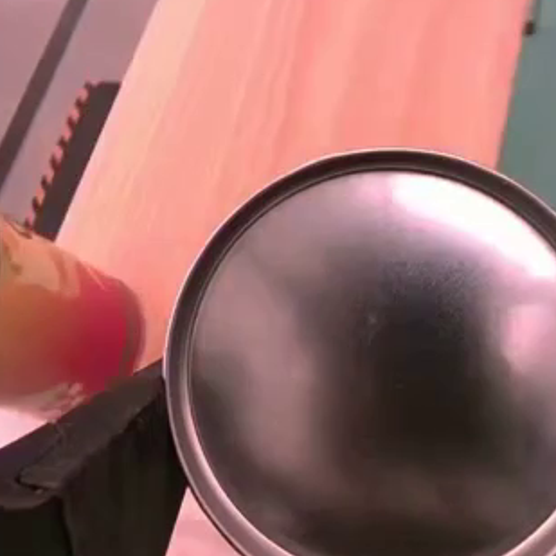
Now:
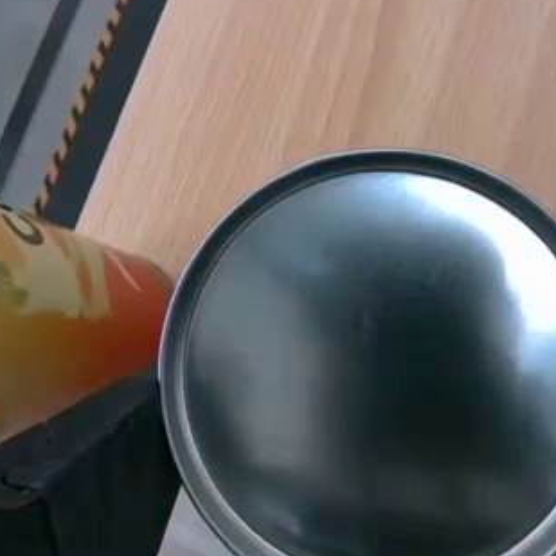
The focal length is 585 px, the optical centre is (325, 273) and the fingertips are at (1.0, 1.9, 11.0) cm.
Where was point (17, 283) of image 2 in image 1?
[15, 260]
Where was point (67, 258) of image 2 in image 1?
[50, 254]
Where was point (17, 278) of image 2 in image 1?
[15, 256]
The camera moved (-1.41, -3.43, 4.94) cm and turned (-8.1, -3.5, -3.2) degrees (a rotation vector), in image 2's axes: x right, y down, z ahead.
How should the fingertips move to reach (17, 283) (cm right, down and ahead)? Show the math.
In image 1: (15, 260)
Lens distortion: small
With the camera's turn undone = (15, 260) rotated by (8.1, 3.5, 3.2) degrees = (59, 162)
Parallax in y = 162 - 283 = -121 px
Pixels from centre = 162 - 273 = -111 px
Depth = (focal length × move down - pixels from centre × move ahead) / parallax = (585 × (-3.43) - (-111) × 4.94) / (-121) = (-2006.55 - (-548.34)) / (-121) = -1458.21 / (-121) = 12.1 cm
Right of the camera = (x - centre x) × depth / focal length = (17 - 325) × 12.1 / 585 = -6.4 cm
Down from the camera = (y - centre y) × depth / focal length = (283 - 273) × 12.1 / 585 = 0.2 cm
Offset = (right, down, depth) - fingertips = (-6.4, 0.2, 12.1) - (1.0, 1.9, 11.0) = (-7.4, -1.7, 1.1) cm
Between the fingers? no
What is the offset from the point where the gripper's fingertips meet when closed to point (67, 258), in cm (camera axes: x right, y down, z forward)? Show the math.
In image 1: (50, 254)
Lens distortion: small
With the camera's turn undone = (50, 254) rotated by (8.1, 3.5, 3.2) degrees = (92, 158)
Parallax in y = 158 - 258 = -100 px
Pixels from centre = 158 - 273 = -115 px
Depth = (focal length × move down - pixels from centre × move ahead) / parallax = (585 × (-3.43) - (-115) × 4.94) / (-100) = (-2006.55 - (-568.1)) / (-100) = -1438.45 / (-100) = 14.4 cm
Right of the camera = (x - centre x) × depth / focal length = (67 - 325) × 14.4 / 585 = -6.4 cm
Down from the camera = (y - centre y) × depth / focal length = (258 - 273) × 14.4 / 585 = -0.4 cm
Offset = (right, down, depth) - fingertips = (-6.4, -0.4, 14.4) - (1.0, 1.9, 11.0) = (-7.4, -2.3, 3.4) cm
Between the fingers? no
